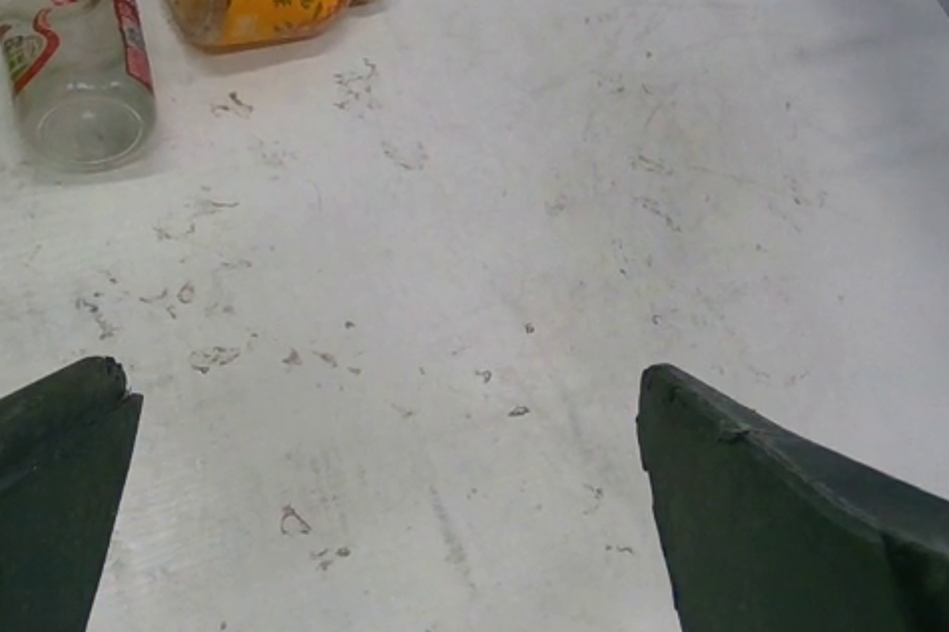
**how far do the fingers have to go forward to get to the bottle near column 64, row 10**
9.4 inches

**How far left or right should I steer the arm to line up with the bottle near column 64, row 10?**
5.7 inches to the left

